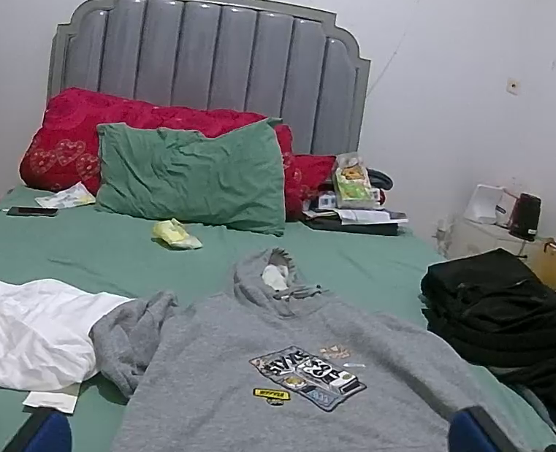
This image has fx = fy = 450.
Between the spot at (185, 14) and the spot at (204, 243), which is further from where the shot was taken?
The spot at (185, 14)

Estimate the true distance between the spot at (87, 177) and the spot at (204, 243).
About 0.60 meters

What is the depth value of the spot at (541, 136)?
About 2.28 meters

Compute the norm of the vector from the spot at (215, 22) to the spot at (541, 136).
About 1.88 meters

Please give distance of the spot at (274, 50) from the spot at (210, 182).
About 0.90 meters

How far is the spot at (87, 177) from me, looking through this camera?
About 1.47 meters

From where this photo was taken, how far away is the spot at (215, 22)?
About 1.86 meters

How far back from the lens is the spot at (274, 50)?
About 1.94 meters

